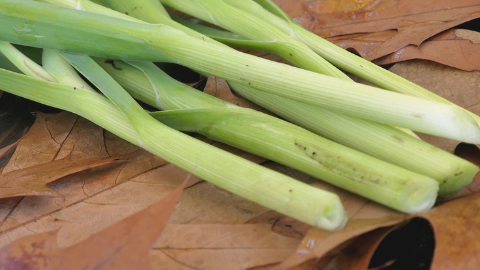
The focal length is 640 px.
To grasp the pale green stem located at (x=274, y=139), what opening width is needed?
1.3 cm
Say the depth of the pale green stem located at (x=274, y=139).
21.1 cm
